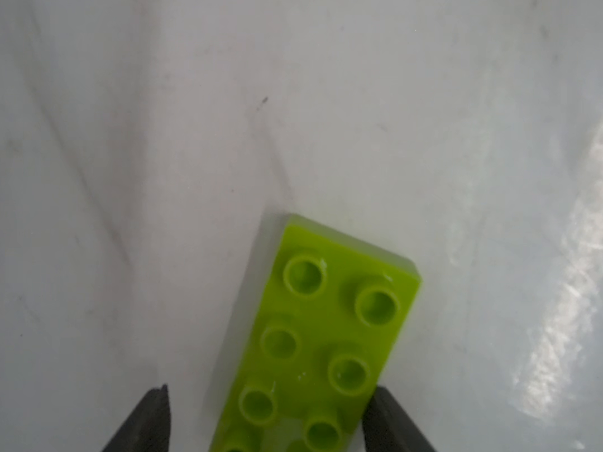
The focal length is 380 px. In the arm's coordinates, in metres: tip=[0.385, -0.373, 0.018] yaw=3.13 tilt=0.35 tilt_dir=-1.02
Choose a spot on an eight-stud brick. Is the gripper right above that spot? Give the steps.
Eight-stud brick: at (314, 366)
Where the gripper would land: (268, 411)
Offset right in the picture ≈ 0.011 m
Offset up in the picture ≈ 0.016 m
Picture right, in the arm's axes = (cos(yaw), sin(yaw)) = (cos(3.13), sin(3.13)) = (-1.000, 0.012)
Picture up, in the arm's axes = (-sin(yaw), cos(yaw)) = (-0.012, -1.000)
Move = offset right * picture right + offset up * picture up = 0.011 * (-1.000, 0.012) + 0.016 * (-0.012, -1.000) = (-0.011, -0.016) m
Target = tip + move = (0.385, -0.373) + (-0.011, -0.016) = (0.374, -0.389) m
Length of the move = sqrt((-0.011)^2 + (-0.016)^2) = 0.019 m
Lined up (within 0.02 m)? 0.019 < 0.02, so yes
